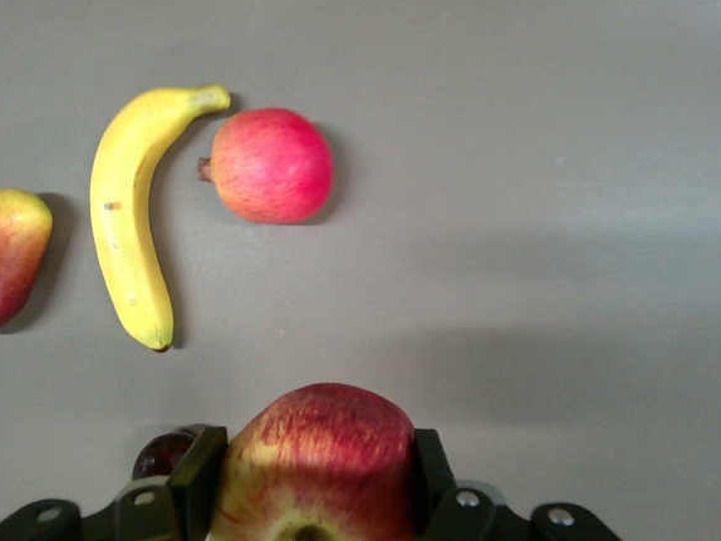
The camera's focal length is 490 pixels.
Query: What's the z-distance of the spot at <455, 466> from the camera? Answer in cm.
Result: 35.8 centimeters.
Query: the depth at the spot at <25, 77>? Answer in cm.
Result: 36.1 centimeters.
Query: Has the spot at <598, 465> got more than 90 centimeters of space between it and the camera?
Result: No.
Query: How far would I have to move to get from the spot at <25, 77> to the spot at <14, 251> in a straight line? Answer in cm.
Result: 13.7 centimeters.
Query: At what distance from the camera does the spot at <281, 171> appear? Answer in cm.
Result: 28.6 centimeters.
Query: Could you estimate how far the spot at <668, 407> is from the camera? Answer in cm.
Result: 34.7 centimeters.
